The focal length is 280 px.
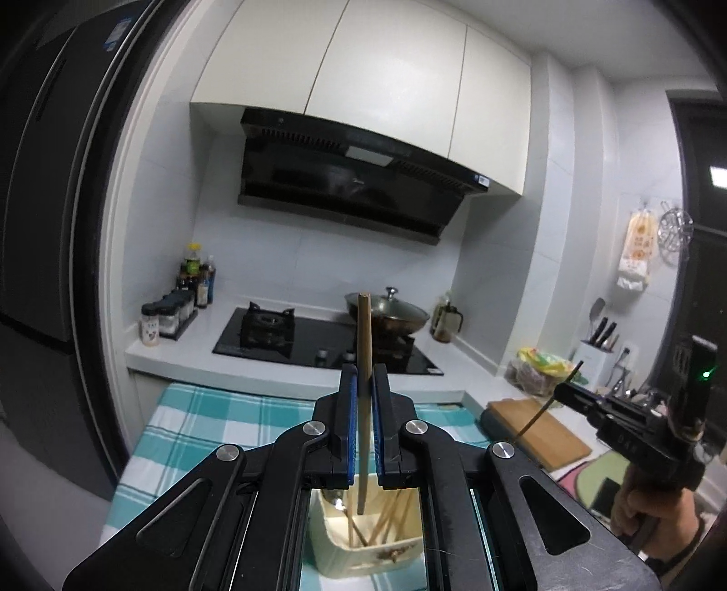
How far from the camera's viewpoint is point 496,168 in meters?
0.889

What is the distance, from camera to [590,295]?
80.8cm

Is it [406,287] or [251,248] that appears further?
[406,287]

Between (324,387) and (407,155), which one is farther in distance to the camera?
(407,155)

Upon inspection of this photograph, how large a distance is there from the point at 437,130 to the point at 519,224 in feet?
1.610

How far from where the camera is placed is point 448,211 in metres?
1.105

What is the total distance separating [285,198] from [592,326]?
129.9cm

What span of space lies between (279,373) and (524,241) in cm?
97.5

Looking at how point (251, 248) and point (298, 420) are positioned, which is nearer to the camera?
point (298, 420)

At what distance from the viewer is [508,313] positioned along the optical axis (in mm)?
982

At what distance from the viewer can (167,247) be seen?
777mm

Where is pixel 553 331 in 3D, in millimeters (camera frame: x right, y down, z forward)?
(781, 121, 942)

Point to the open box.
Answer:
(364, 553)

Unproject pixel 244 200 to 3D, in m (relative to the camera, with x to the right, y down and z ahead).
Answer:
(-0.456, -0.395, 0.983)

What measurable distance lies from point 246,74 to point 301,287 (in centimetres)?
89.6

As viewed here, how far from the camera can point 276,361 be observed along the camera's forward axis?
0.762m

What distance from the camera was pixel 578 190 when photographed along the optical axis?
0.831 metres

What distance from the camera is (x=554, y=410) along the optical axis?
0.759 metres
